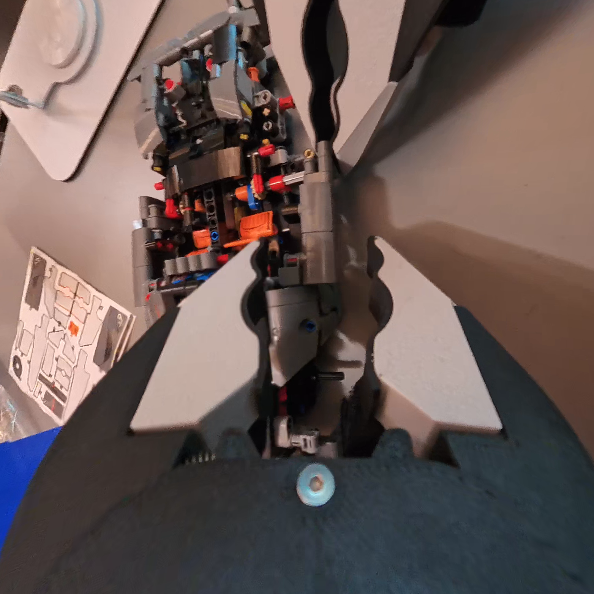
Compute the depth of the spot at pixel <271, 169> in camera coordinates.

About 172 millimeters

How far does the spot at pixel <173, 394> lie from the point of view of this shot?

About 71 millimeters

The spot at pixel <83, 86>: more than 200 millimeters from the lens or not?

Yes

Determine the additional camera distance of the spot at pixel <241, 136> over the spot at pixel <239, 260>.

About 47 millimeters

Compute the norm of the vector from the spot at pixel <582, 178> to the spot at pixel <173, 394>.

About 181 millimeters

